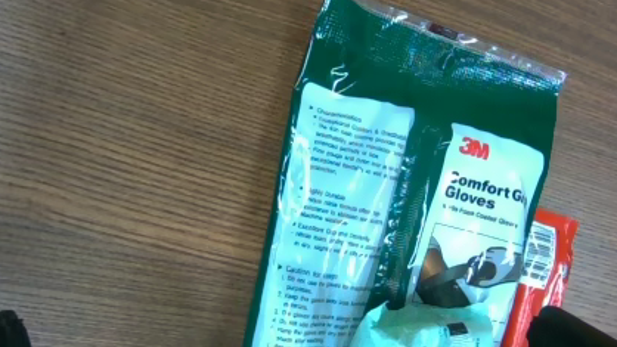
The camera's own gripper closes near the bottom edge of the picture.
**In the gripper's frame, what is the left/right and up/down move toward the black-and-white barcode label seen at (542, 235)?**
You'd move 13.2 centimetres right and 6.3 centimetres down.

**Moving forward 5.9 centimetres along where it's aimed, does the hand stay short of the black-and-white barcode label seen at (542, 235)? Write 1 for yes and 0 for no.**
1

